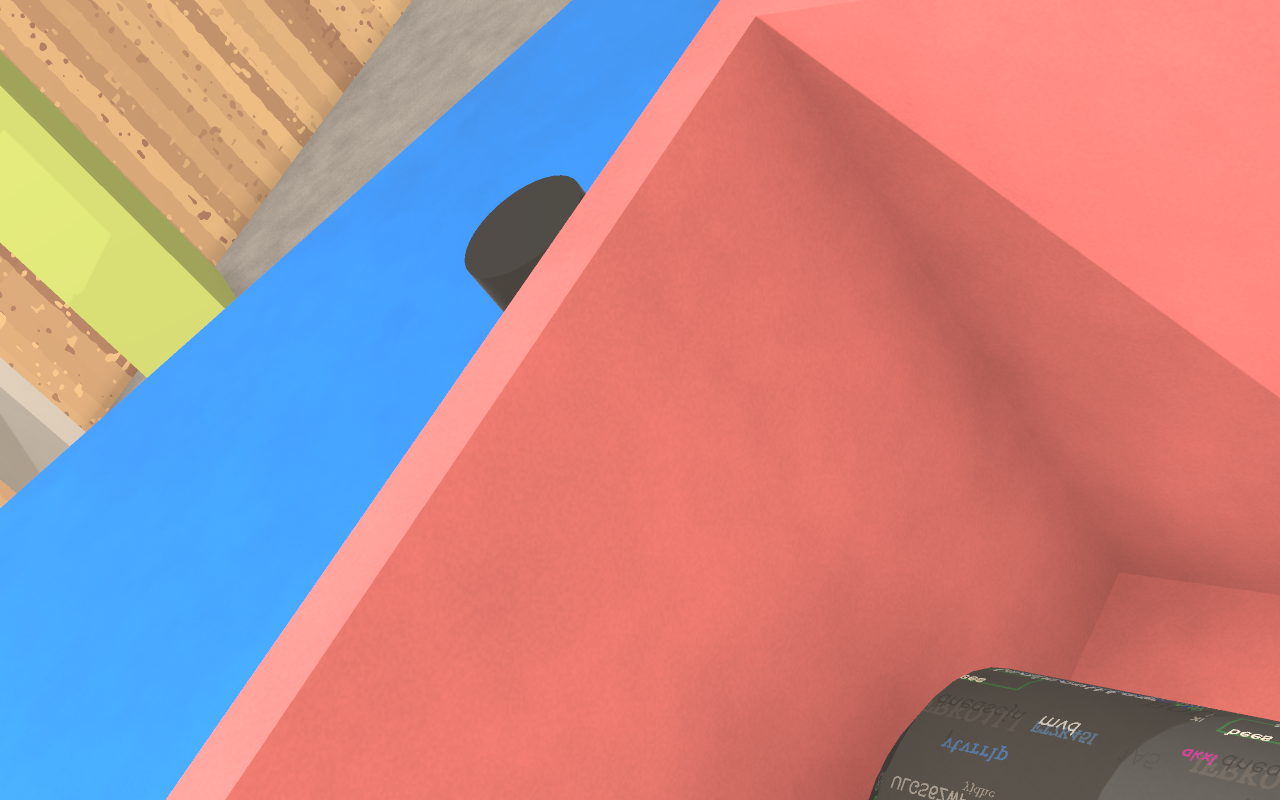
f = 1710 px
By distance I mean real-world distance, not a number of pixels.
* **line length the spot at pixel (901,291) to the spot at pixel (246,209):** 304.3cm
* **lens-to-spot at pixel (901,291) distance:** 32.9cm
* **more remote of the spot at pixel (246,209) and the spot at pixel (1028,549):** The spot at pixel (246,209)
* **the spot at pixel (1196,401) camera range:** 32.2cm
* **viewer distance to the spot at pixel (74,513):** 71.9cm
